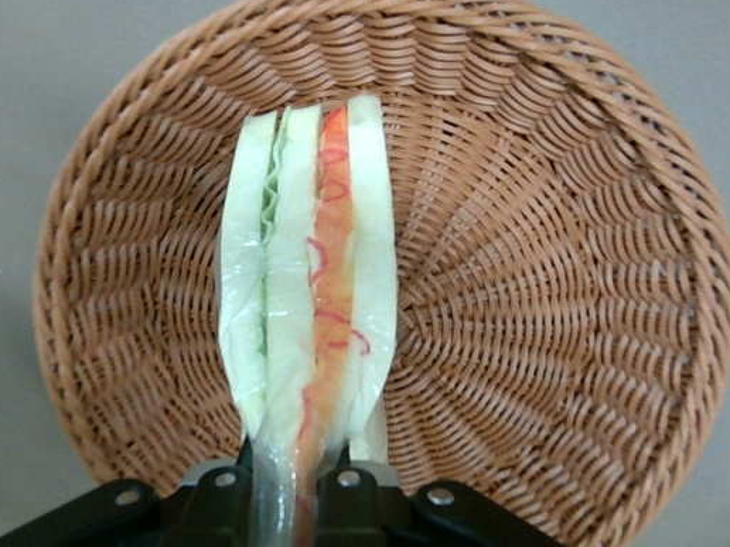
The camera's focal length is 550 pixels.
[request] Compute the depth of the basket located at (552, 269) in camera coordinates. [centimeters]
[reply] 26.1
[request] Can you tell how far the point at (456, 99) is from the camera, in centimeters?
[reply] 24.5
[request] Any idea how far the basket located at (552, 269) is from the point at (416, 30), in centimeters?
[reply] 12.6
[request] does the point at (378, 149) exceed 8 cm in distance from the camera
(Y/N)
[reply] Y
